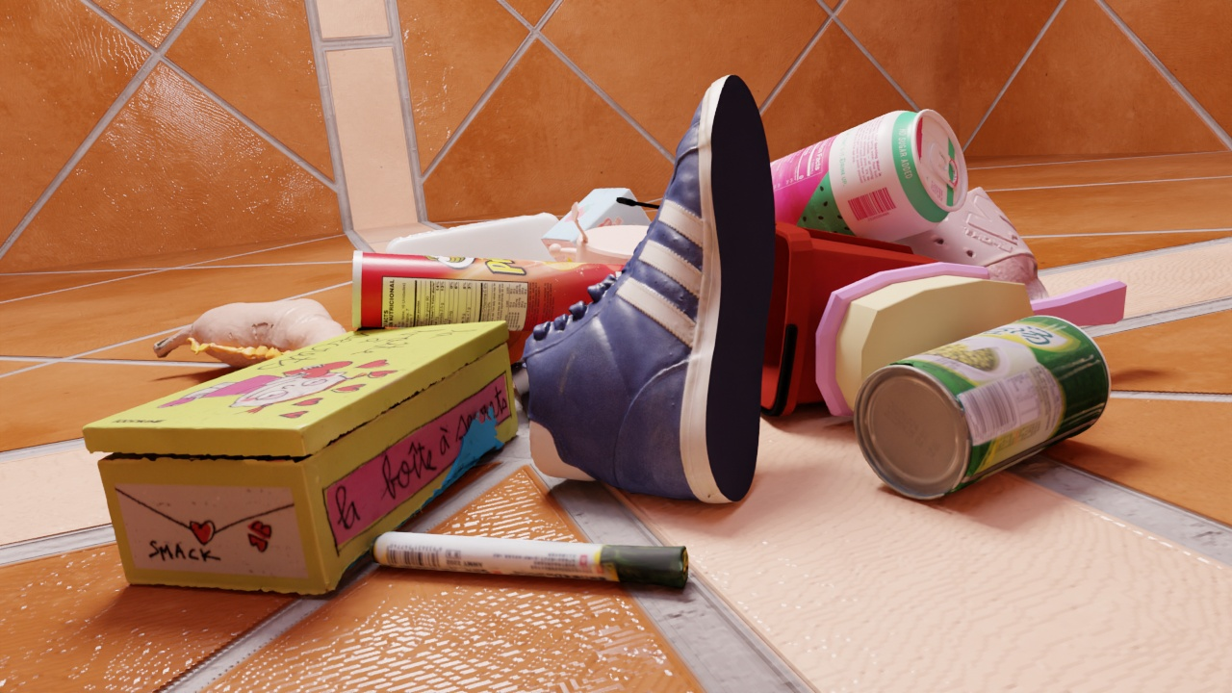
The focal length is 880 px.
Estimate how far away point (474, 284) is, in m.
0.59
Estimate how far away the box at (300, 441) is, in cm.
48.5
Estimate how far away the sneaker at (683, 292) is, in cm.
49.0
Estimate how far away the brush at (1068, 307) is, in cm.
53.2
